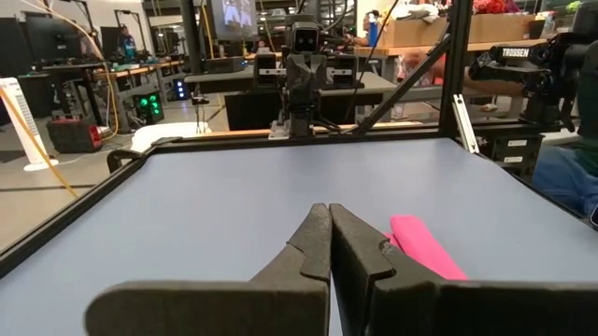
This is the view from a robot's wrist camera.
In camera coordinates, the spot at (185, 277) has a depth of 0.355 metres.
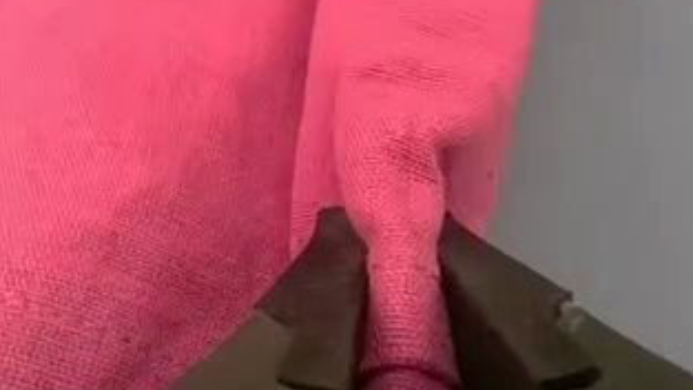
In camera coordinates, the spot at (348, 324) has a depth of 0.072 metres.
